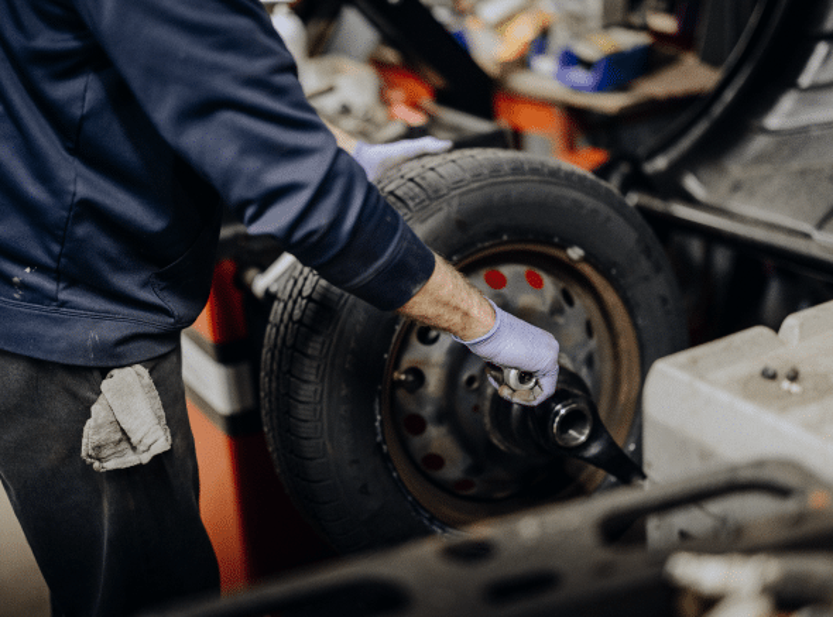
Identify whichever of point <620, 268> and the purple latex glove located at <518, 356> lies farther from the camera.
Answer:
Point <620, 268>
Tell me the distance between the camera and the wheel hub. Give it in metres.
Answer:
Roughly 1.75 m
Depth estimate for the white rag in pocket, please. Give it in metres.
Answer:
Roughly 1.52 m
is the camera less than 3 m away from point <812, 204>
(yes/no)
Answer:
Yes
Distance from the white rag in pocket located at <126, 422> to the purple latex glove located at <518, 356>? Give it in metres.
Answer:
Roughly 0.50 m
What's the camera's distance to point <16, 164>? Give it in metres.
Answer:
Roughly 1.43 m
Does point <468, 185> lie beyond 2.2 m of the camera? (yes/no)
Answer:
No
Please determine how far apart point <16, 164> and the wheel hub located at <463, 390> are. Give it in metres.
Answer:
Roughly 0.69 m
